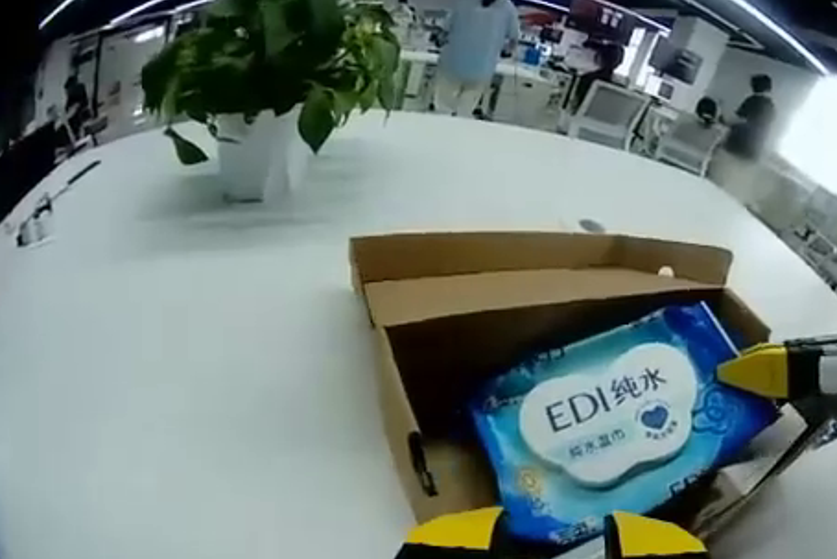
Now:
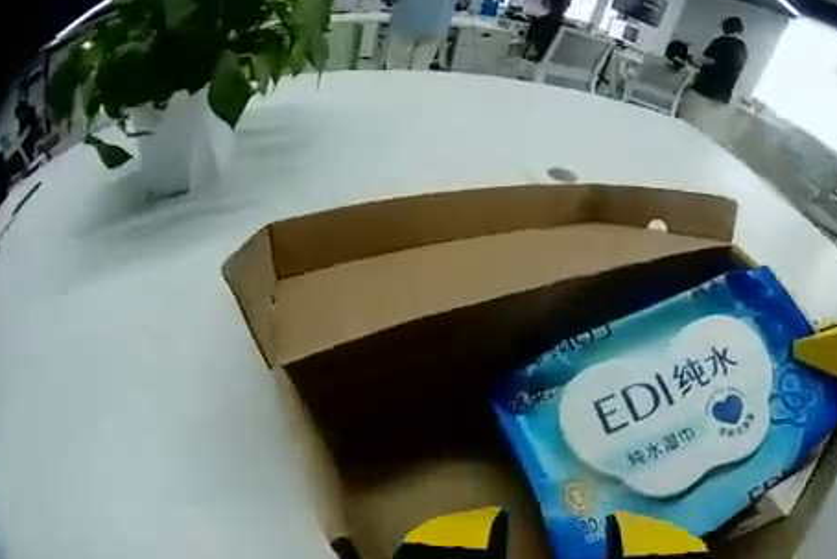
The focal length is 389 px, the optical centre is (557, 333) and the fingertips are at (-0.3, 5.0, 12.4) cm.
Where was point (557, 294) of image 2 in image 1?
[556, 315]
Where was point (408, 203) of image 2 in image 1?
[463, 237]
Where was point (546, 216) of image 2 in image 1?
[578, 258]
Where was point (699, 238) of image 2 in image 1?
[699, 282]
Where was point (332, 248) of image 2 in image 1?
[403, 264]
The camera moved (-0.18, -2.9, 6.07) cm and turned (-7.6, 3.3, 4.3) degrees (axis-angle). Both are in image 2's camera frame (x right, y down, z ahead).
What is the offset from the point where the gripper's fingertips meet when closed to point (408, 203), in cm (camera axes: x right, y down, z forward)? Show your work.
Same point in image 1: (463, 237)
Lens distortion: too large to triangulate
Depth ≈ 25.6 cm
Right of the camera ≈ -10.8 cm
Down from the camera ≈ -9.4 cm
Offset = (right, down, depth) − fingertips = (-10.8, -9.4, 25.6) − (-0.3, 5.0, 12.4) = (-10.5, -14.4, 13.2) cm
Is that point where the fingertips would close? no
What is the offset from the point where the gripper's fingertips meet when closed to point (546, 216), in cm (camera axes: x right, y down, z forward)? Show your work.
Same point in image 1: (578, 258)
Lens distortion: too large to triangulate
Depth ≈ 33.8 cm
Right of the camera ≈ -1.0 cm
Down from the camera ≈ -10.4 cm
Offset = (right, down, depth) − fingertips = (-1.0, -10.4, 33.8) − (-0.3, 5.0, 12.4) = (-0.7, -15.4, 21.4) cm
Is that point where the fingertips would close? no
